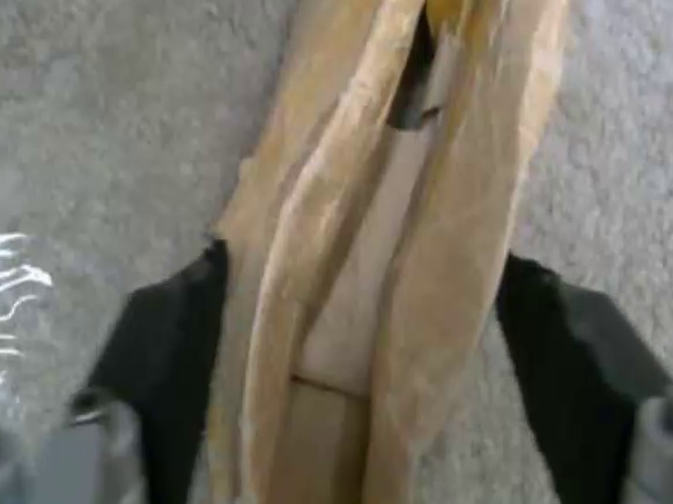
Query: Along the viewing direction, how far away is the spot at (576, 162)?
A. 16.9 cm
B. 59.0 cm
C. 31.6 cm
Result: A
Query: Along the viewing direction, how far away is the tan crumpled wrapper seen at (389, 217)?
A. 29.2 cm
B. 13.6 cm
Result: B
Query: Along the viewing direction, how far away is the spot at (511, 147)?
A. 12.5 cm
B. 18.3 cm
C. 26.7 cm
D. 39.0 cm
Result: A
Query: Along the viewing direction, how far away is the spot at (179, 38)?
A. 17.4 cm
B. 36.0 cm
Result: A
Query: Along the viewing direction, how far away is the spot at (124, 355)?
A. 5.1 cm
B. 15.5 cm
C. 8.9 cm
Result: C
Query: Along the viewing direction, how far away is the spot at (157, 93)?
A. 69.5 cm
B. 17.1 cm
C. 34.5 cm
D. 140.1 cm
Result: B
